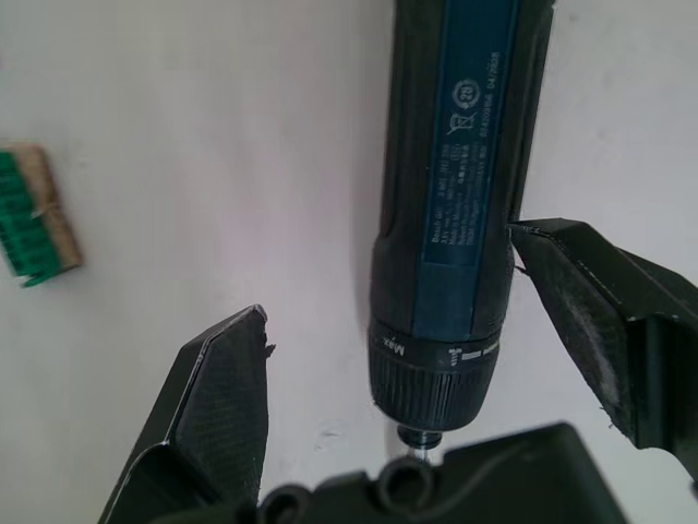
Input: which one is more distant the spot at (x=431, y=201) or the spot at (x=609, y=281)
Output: spot at (x=431, y=201)
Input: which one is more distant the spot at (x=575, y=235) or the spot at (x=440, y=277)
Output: spot at (x=440, y=277)
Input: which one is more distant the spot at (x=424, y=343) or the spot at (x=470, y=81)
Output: spot at (x=424, y=343)
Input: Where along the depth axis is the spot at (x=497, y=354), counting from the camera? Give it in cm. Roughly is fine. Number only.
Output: 13
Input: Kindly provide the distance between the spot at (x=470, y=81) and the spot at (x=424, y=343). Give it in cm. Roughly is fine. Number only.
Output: 6
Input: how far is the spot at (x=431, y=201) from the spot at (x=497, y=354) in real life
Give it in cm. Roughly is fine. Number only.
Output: 5
